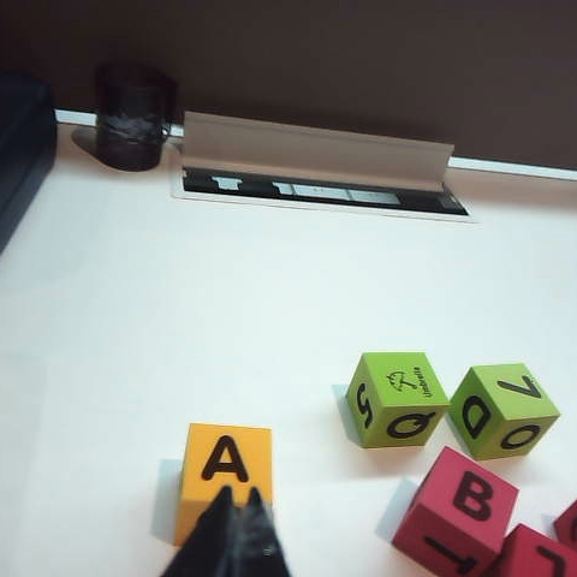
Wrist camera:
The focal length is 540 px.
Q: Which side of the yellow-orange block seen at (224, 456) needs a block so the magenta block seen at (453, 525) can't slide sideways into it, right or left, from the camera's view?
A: right
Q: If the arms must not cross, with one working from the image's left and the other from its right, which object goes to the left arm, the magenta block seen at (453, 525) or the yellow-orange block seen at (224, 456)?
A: the yellow-orange block
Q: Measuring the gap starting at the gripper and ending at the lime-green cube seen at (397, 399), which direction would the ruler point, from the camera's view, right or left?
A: right
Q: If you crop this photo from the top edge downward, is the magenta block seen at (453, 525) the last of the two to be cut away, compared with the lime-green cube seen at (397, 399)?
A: yes
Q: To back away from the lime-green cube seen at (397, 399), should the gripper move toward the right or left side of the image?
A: left
